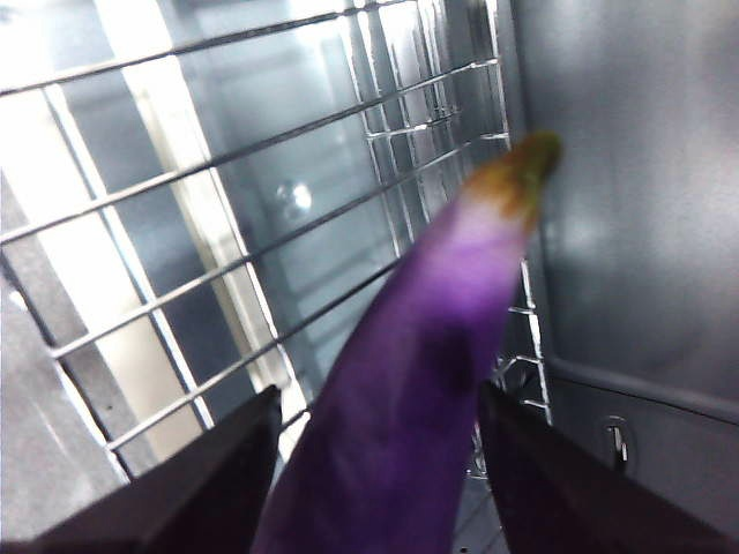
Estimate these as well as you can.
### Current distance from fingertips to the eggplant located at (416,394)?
Around 12 millimetres to the eggplant located at (416,394).

